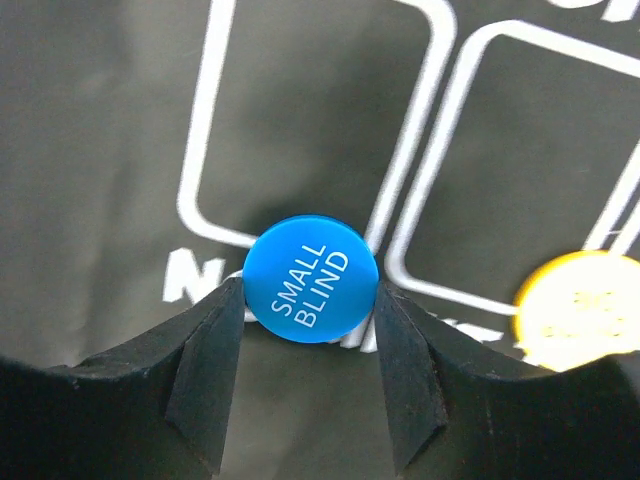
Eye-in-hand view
Judging by the image, how wide do you think the blue small-blind disc is?
A. 4.8 centimetres
B. 3.2 centimetres
A
